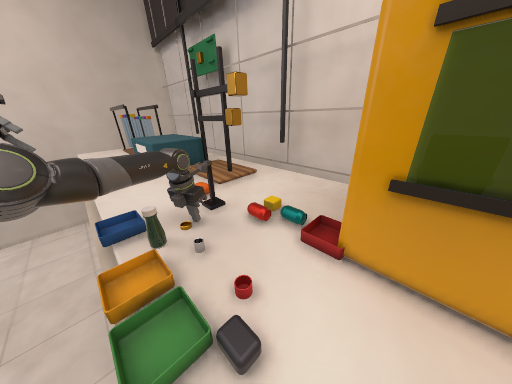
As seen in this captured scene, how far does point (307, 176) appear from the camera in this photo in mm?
1019

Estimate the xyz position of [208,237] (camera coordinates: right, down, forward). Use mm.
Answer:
(-141, 135, 541)

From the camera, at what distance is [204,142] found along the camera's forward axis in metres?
1.18

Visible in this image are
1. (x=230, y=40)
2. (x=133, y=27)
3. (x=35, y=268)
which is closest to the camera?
(x=230, y=40)

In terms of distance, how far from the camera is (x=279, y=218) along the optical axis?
625mm

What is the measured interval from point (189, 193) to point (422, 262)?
54.0 cm

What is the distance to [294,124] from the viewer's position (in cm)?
128.2

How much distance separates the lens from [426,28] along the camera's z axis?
0.800 feet

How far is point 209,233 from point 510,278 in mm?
586

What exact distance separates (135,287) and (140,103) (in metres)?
2.68

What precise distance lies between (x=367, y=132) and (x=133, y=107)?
281.5 cm

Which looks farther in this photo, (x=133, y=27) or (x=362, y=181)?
(x=133, y=27)

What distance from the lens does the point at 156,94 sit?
2443 millimetres

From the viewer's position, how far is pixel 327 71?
1.03 metres

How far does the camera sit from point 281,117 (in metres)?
1.19

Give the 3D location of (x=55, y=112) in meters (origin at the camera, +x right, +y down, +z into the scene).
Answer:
(-2.062, -0.818, 1.872)

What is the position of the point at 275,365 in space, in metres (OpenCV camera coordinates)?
(0.028, 0.250, 0.262)

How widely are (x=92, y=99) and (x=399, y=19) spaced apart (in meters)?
2.81

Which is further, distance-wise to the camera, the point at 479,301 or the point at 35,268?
the point at 35,268

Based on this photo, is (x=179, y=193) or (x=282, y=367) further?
(x=179, y=193)

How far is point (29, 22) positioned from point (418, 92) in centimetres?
298.0

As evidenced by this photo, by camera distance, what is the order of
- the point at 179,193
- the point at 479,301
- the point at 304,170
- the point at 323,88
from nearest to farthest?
the point at 479,301 < the point at 179,193 < the point at 323,88 < the point at 304,170

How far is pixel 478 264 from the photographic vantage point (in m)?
0.28
